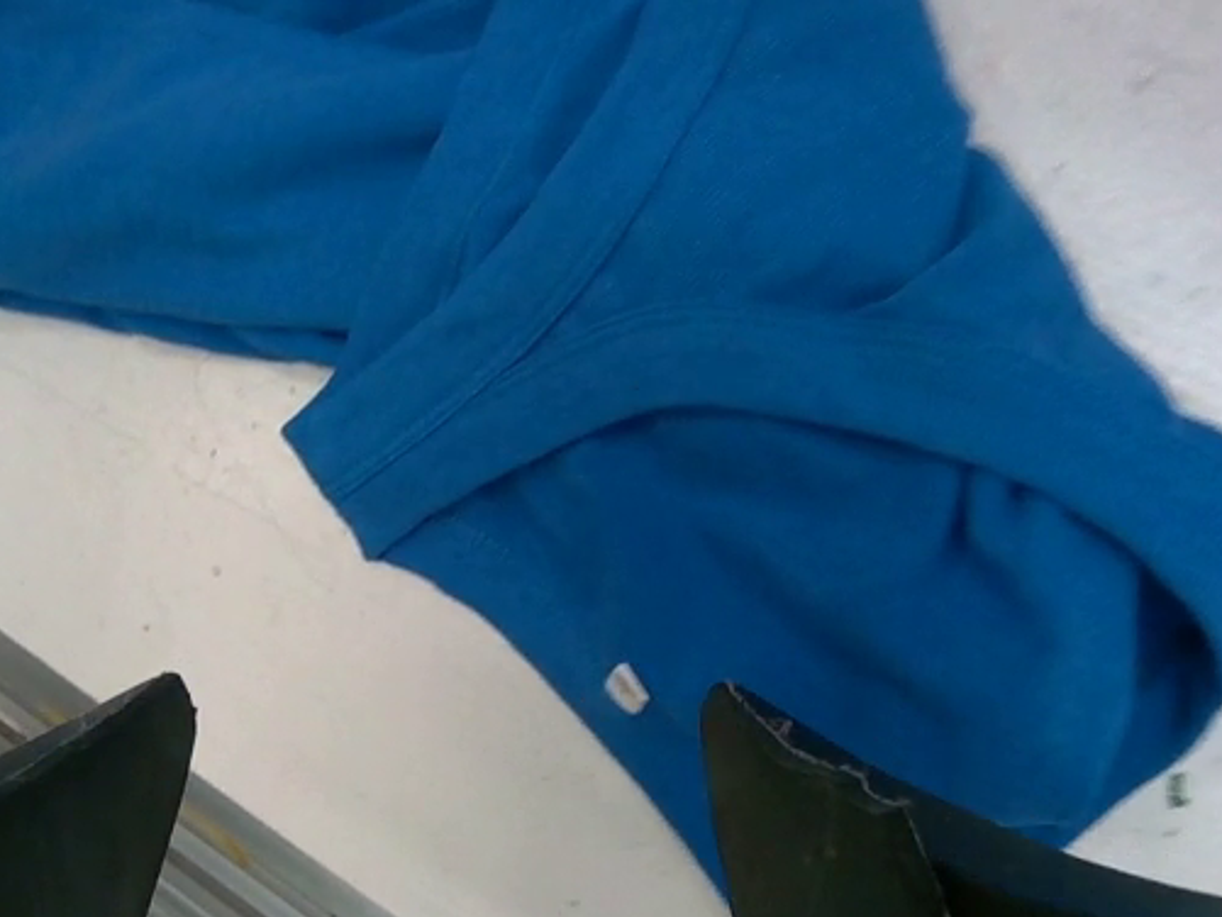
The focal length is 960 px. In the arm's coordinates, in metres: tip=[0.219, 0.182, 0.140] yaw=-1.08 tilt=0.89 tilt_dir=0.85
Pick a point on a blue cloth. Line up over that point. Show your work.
Blue cloth: at (730, 384)
Where the gripper would land: (621, 637)
Error right in the image ≈ 0.028 m
Error up in the image ≈ 0.060 m
Image right, in the arm's axes = (cos(yaw), sin(yaw)) = (cos(-1.08), sin(-1.08)) = (0.471, -0.882)
Image up, in the arm's axes = (-sin(yaw), cos(yaw)) = (0.882, 0.471)
Move = error right × image right + error up × image up = 0.028 × (0.471, -0.882) + 0.060 × (0.882, 0.471) = (0.066, 0.004) m
New position = tip + move = (0.219, 0.182) + (0.066, 0.004) = (0.285, 0.186) m
Length of the move = √(0.066² + 0.004²) = 0.066 m
Lined up before moving (within 0.02 m)? 0.066 ≥ 0.02, so no
